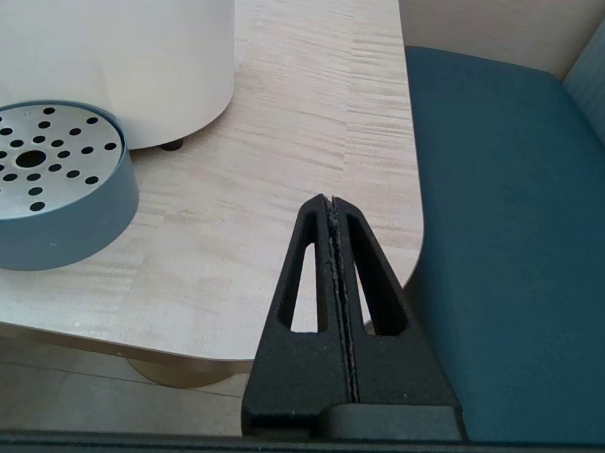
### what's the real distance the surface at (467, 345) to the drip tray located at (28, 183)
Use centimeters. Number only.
52.2

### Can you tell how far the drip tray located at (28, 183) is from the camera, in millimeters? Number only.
231

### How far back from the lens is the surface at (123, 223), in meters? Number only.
0.276

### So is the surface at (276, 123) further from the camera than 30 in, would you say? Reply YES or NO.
NO

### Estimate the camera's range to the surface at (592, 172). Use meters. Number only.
0.827

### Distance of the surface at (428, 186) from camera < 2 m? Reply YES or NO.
YES

